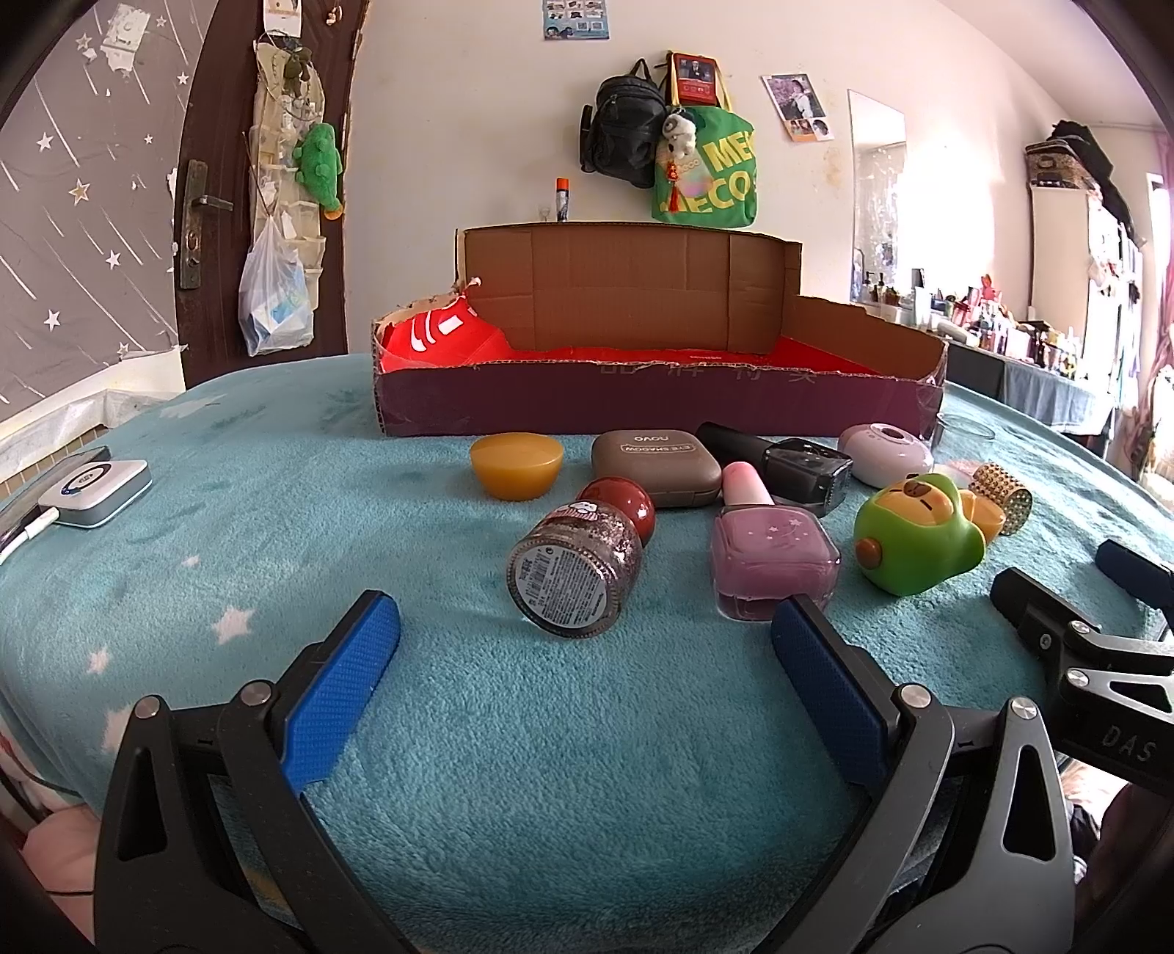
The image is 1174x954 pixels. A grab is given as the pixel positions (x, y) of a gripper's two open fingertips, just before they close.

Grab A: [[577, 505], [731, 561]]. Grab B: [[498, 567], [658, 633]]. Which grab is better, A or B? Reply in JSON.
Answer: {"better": "B", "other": "misses"}

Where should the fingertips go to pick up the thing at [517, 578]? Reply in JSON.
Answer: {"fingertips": [[478, 577], [682, 580]]}

